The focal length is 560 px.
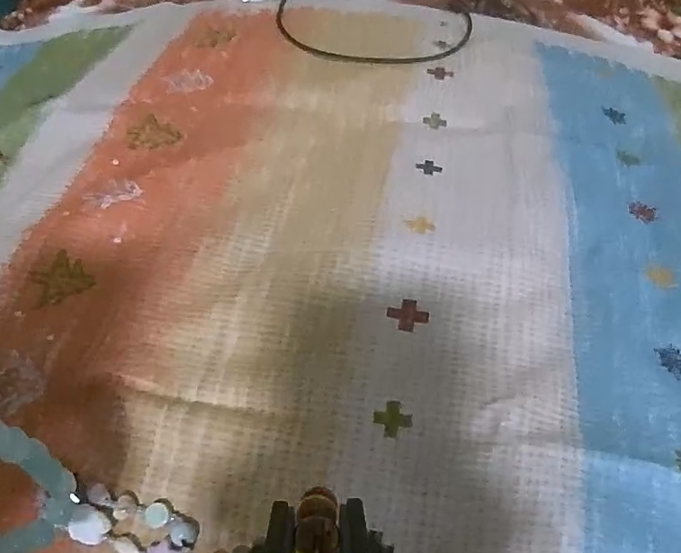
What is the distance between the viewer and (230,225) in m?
0.310

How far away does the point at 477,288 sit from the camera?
0.276 m

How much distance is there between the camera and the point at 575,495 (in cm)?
20.1

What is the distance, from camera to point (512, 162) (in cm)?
34.4

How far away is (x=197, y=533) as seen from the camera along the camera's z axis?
0.660 feet

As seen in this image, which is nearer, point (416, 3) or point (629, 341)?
point (629, 341)

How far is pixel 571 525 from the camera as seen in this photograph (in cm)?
19.3

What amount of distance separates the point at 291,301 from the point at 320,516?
171mm

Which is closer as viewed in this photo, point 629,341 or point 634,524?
point 634,524

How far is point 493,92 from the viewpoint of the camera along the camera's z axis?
0.400 metres

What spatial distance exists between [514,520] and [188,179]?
26.7 centimetres

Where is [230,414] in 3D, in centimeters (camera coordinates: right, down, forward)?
(-4.8, 6.0, 23.5)

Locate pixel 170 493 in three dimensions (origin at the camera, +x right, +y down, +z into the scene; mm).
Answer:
(-72, 89, 212)

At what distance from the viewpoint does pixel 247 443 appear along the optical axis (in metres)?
0.226

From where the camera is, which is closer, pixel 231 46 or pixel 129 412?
pixel 129 412

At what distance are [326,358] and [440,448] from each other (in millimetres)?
67

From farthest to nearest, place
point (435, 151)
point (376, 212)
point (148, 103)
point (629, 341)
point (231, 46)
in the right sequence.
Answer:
1. point (231, 46)
2. point (148, 103)
3. point (435, 151)
4. point (376, 212)
5. point (629, 341)

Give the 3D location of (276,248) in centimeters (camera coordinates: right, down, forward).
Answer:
(-3.4, -1.5, 29.7)

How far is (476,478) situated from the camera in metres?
0.210

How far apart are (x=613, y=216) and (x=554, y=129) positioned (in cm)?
9.0

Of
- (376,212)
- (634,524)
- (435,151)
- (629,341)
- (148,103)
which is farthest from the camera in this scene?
(148,103)

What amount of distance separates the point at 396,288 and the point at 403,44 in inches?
10.53

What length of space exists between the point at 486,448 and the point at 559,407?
1.63 inches
